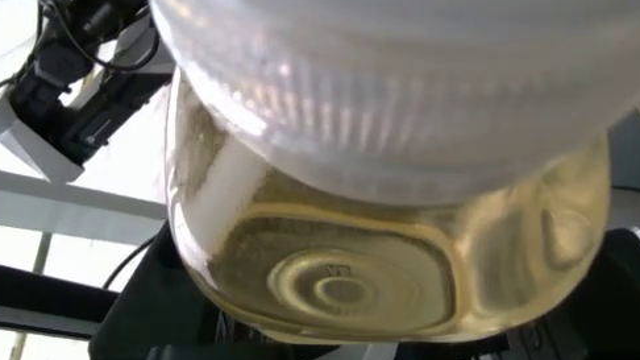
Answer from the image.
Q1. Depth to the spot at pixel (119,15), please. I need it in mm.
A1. 453 mm

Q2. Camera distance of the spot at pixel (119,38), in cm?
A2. 47.8 cm

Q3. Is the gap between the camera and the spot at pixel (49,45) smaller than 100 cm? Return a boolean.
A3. true

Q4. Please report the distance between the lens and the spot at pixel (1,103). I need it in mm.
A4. 512 mm

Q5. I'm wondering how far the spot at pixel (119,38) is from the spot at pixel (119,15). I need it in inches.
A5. 1.3 in

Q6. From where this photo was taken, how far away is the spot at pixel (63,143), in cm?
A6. 54.7 cm

